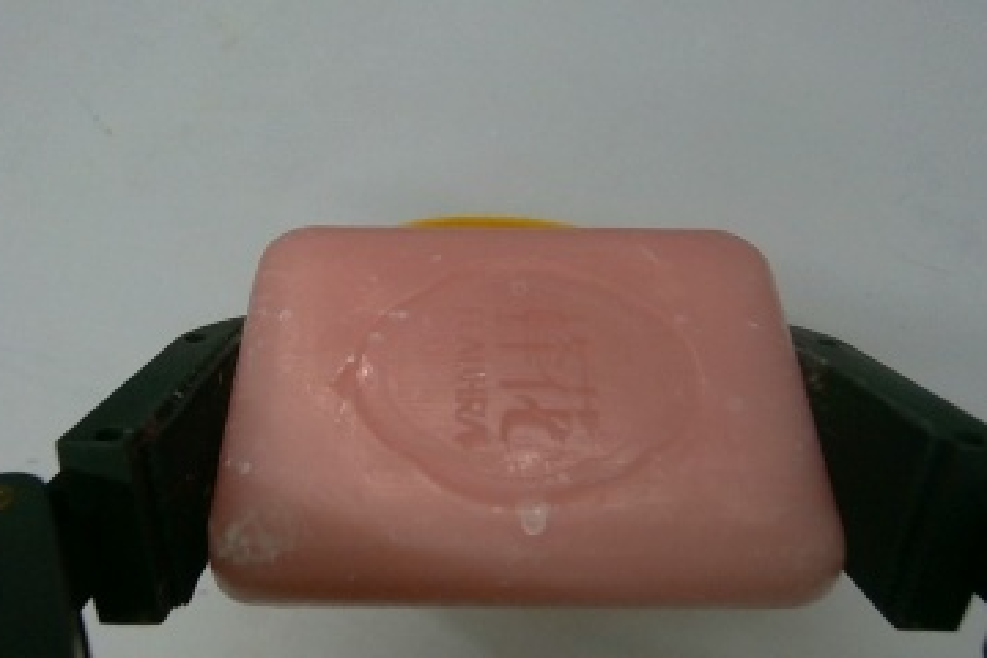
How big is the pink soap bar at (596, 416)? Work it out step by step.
True size ≈ 7.3 cm
Edge pixels: (230, 412), (811, 419)
Apparent size = sqrt((811 - 230)^2 + (419 - 412)^2) = 581 px
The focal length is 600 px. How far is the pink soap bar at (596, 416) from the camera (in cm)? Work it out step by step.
Depth = focal length * true size / apparent size = 600 * 7.3 / 581 = 7.5 cm
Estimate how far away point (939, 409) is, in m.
0.068
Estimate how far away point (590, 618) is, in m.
0.159
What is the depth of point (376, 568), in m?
0.066
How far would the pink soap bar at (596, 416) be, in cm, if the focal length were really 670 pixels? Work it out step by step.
Depth = focal length * true size / apparent size = 670 * 7.3 / 581 = 8.4 cm
